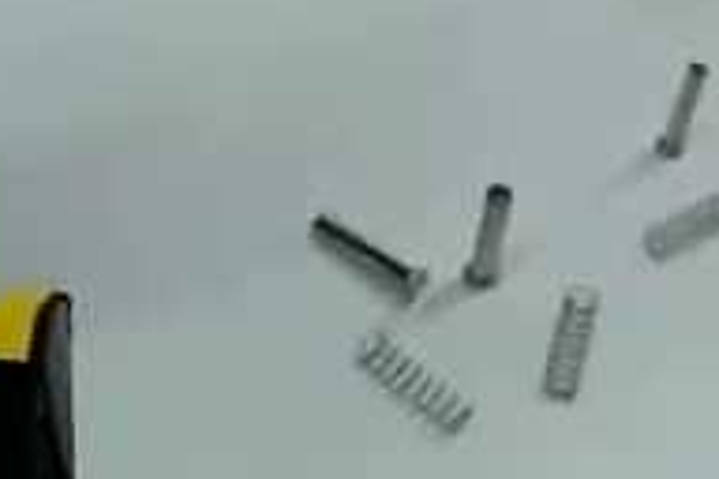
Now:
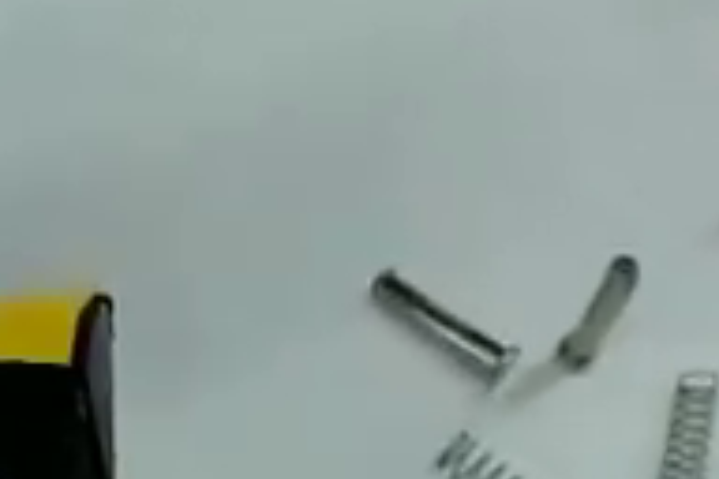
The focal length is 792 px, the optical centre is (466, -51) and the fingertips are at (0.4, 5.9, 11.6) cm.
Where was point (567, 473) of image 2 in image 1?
[465, 370]
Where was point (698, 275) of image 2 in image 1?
[591, 216]
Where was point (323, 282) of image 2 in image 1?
[273, 227]
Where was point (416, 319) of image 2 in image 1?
[345, 251]
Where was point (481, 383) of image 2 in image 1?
[399, 301]
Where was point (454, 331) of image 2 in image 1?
[376, 260]
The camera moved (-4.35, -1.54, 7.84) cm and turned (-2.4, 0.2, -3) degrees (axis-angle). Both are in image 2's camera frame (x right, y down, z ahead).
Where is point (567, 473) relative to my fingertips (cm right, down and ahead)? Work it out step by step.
Match in image 1: (465, 370)
Lens distortion: too large to triangulate
Depth ≈ 22.1 cm
Right of the camera ≈ 3.4 cm
Down from the camera ≈ 17.5 cm
From the fingertips = (right, down, depth) − fingertips = (3.4, 17.5, 22.1) − (0.4, 5.9, 11.6) = (3.0, 11.6, 10.5) cm
Is that point where the fingertips would close? no
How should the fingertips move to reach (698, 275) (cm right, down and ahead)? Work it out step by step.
Match in image 1: (591, 216)
Lens distortion: too large to triangulate
Depth ≈ 30.0 cm
Right of the camera ≈ 9.6 cm
Down from the camera ≈ 13.6 cm
From the fingertips = (right, down, depth) − fingertips = (9.6, 13.6, 30.0) − (0.4, 5.9, 11.6) = (9.2, 7.7, 18.4) cm
Is that point where the fingertips would close? no
